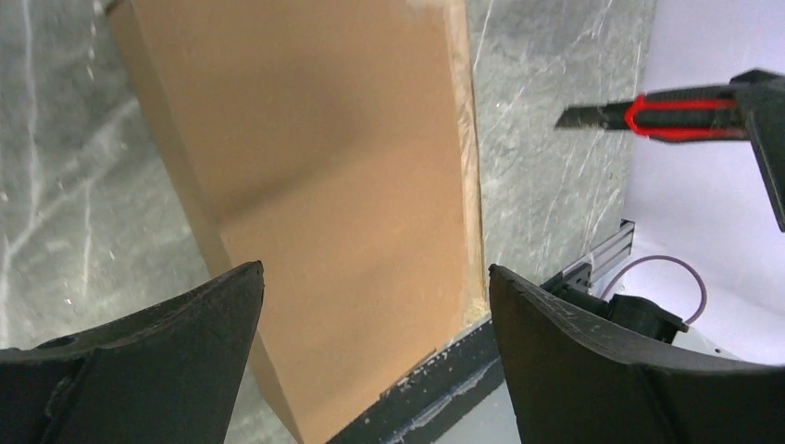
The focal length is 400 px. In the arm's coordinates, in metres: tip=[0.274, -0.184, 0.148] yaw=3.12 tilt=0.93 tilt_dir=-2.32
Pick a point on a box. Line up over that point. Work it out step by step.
Box: pixel (306, 102)
Going straight down, the gripper lands at: (284, 232)
Gap right in the picture ≈ 0.013 m
Gap up in the picture ≈ 0.063 m
Picture right, in the arm's axes = (cos(yaw), sin(yaw)) = (cos(3.12), sin(3.12)) = (-1.000, 0.022)
Picture up, in the arm's axes = (-sin(yaw), cos(yaw)) = (-0.022, -1.000)
Move = gap right * picture right + gap up * picture up = 0.013 * (-1.000, 0.022) + 0.063 * (-0.022, -1.000) = (-0.014, -0.063) m
Target = tip + move = (0.274, -0.184) + (-0.014, -0.063) = (0.260, -0.247) m
Length of the move = sqrt((-0.014)^2 + (-0.063)^2) = 0.065 m
Lined up already (within 0.02 m)? 0.065 >= 0.02, so no
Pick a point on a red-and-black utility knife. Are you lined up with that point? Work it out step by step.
Red-and-black utility knife: pixel (734, 111)
Going straight down, the gripper lands at: (284, 232)
Gap right in the picture ≈ 0.198 m
Gap up in the picture ≈ 0.064 m
Picture right, in the arm's axes = (cos(yaw), sin(yaw)) = (cos(3.12), sin(3.12)) = (-1.000, 0.022)
Picture up, in the arm's axes = (-sin(yaw), cos(yaw)) = (-0.022, -1.000)
Move = gap right * picture right + gap up * picture up = 0.198 * (-1.000, 0.022) + 0.064 * (-0.022, -1.000) = (-0.199, -0.060) m
Target = tip + move = (0.274, -0.184) + (-0.199, -0.060) = (0.075, -0.244) m
Length of the move = sqrt((-0.199)^2 + (-0.060)^2) = 0.208 m
Lined up (within 0.02 m)? 0.208 >= 0.02, so no
